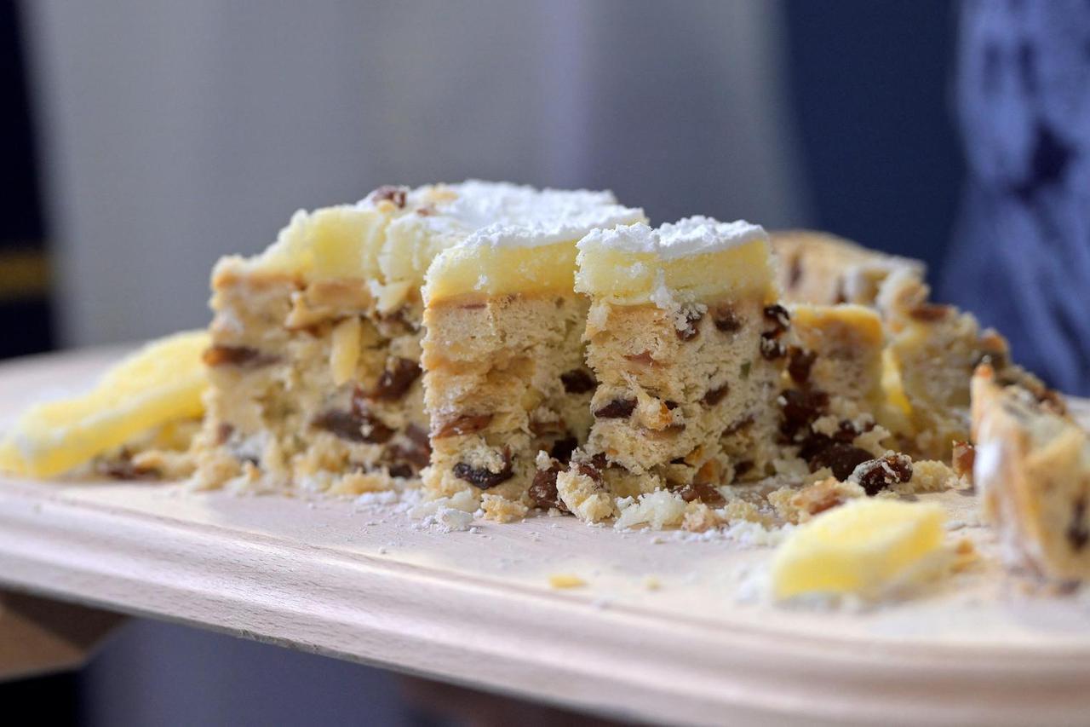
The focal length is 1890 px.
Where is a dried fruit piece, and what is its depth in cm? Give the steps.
Position in the image: (353, 426)
Endpoints: (314, 417), (392, 435)
Size in pixels = sqrt((392 - 314)^2 + (435 - 417)^2) = 80 px
Physical size ≈ 1.4 cm
Distance from the camera = focal length * physical size / size in pixels = 1890 * 1.4 / 80 = 33.1 cm
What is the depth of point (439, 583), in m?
0.268
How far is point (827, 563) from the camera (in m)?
0.253
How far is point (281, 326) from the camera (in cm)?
33.3
